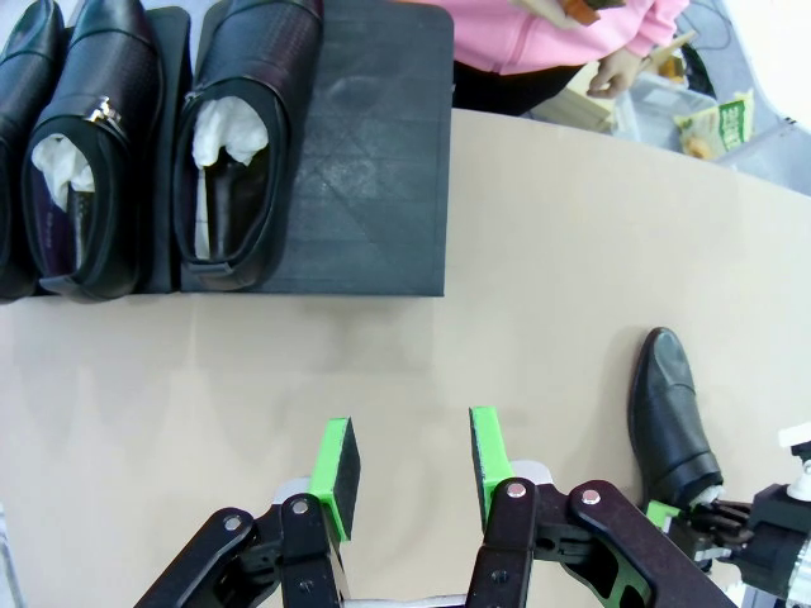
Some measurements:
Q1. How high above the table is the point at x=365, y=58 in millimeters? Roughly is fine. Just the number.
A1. 107

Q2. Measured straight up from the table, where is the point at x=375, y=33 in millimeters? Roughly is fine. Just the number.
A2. 113

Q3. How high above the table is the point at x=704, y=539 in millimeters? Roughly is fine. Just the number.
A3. 144

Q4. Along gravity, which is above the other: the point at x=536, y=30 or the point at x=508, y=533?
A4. point at x=508, y=533

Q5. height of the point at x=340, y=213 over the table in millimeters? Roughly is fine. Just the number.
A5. 75

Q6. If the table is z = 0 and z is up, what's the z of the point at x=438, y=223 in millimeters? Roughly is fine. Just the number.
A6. 75

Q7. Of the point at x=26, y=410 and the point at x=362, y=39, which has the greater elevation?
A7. point at x=362, y=39

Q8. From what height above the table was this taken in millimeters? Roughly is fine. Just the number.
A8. 419

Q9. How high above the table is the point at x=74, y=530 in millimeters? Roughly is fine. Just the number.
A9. 0

